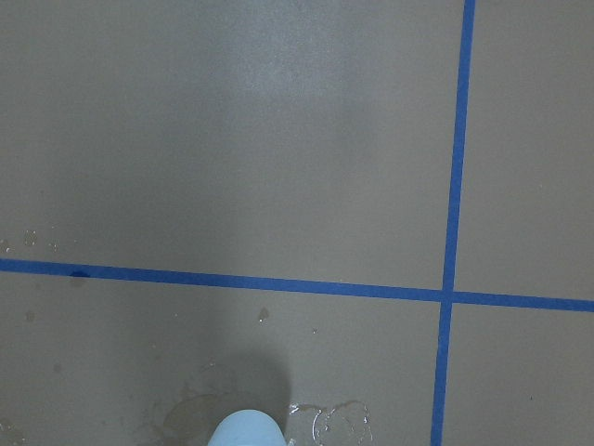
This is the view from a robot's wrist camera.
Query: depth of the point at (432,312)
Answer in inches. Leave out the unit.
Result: 14.3
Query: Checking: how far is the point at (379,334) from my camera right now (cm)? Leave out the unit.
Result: 36.0
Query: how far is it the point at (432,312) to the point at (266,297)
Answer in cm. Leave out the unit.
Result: 14.2
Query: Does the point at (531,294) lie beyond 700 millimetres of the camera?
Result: no
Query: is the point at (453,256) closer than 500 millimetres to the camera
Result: yes
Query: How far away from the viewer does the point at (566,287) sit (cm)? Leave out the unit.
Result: 37.5
